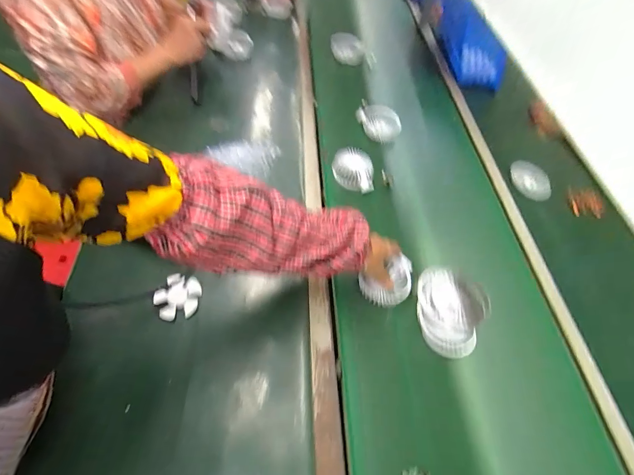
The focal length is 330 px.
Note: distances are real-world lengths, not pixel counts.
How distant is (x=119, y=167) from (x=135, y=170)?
12 mm

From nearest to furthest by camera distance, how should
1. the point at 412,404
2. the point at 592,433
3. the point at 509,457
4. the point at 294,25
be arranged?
the point at 412,404, the point at 592,433, the point at 509,457, the point at 294,25

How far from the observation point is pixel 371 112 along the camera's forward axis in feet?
2.685

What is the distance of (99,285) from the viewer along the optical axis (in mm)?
533

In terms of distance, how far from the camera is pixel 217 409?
47.8 centimetres

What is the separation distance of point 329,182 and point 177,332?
496 millimetres

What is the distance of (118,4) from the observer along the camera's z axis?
0.722 metres

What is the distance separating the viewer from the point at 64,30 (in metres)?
0.608

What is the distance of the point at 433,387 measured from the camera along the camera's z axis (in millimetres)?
579

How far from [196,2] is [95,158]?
81.5 centimetres

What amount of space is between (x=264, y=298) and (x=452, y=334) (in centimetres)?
30.3

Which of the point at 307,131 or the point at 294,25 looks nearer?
the point at 307,131

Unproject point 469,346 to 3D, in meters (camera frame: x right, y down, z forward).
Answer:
(0.240, 0.172, 0.518)

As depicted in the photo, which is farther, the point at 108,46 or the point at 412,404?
the point at 108,46

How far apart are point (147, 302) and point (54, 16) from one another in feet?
1.779

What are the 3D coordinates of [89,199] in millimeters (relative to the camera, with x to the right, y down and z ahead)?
(-155, -26, 224)

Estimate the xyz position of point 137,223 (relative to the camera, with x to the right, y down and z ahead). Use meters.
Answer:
(-0.141, -0.011, 0.258)

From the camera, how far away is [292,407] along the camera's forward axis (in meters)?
0.475

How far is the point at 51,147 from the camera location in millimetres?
194

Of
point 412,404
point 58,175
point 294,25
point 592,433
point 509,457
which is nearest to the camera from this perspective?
point 58,175

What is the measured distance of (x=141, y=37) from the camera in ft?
2.513

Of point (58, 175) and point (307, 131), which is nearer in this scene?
point (58, 175)

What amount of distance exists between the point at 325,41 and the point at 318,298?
79.7 centimetres
